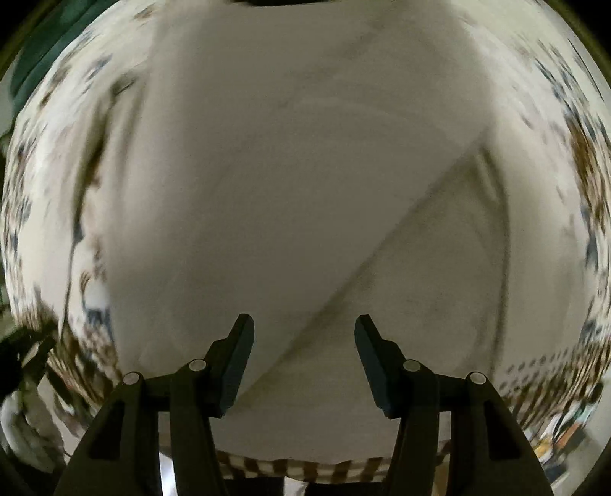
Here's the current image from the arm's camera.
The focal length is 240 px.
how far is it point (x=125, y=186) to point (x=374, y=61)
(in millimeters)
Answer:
229 millimeters
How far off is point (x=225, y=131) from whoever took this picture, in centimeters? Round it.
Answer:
14 centimeters
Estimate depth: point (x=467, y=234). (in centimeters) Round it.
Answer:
14 centimeters
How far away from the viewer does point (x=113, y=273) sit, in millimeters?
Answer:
162 millimeters
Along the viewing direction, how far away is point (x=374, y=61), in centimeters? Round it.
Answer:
13 centimeters
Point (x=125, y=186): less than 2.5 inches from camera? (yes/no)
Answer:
no
